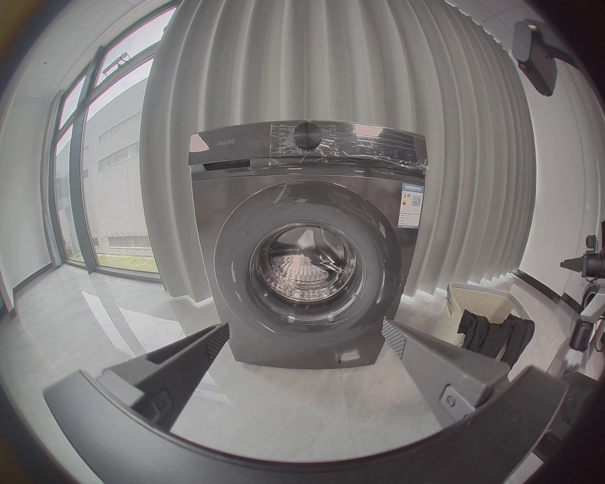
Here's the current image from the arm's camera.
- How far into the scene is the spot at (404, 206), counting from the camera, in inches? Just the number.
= 13.9
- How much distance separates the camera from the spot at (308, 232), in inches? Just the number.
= 17.4
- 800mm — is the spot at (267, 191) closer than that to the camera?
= Yes
